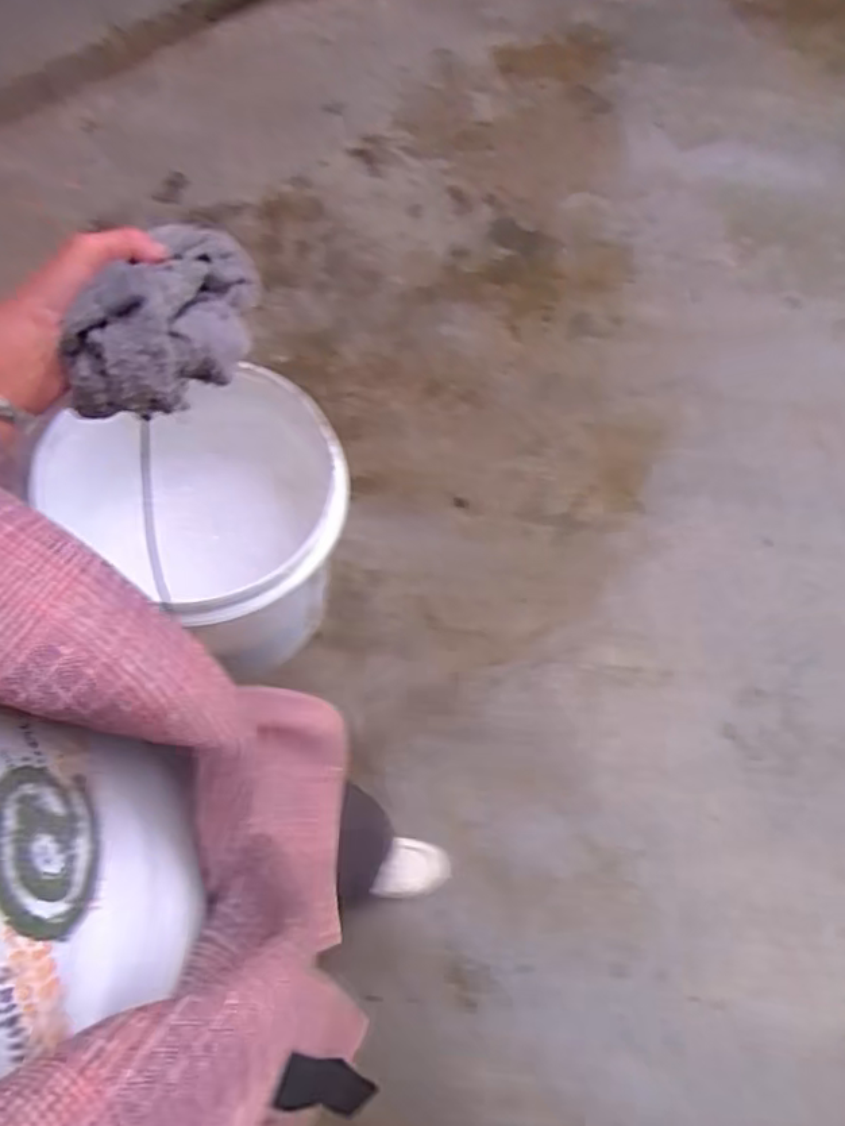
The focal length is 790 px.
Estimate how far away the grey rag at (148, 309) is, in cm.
50.6
